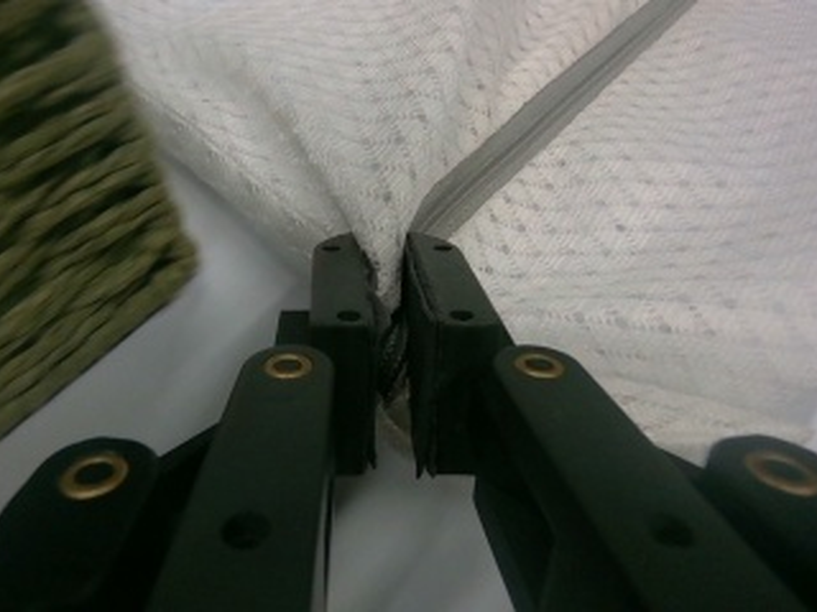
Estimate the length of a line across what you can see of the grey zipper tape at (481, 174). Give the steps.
Real size ≈ 1.1 cm
Opposite edges: (536, 97), (564, 127)
Size in pixels = √((564 - 536)² + (127 - 97)²) = 41 px
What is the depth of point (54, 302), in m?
0.096
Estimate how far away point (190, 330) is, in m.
0.121
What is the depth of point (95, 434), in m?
0.110
